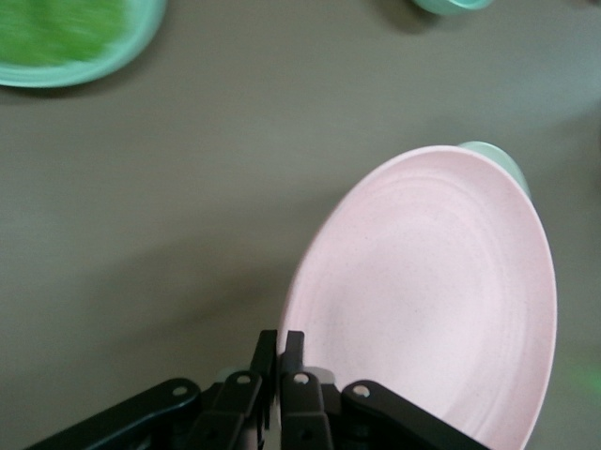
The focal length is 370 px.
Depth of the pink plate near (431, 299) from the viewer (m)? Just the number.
0.196

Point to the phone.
Not in the image.

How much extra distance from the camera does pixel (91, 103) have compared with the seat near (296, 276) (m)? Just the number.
No seat in this image.

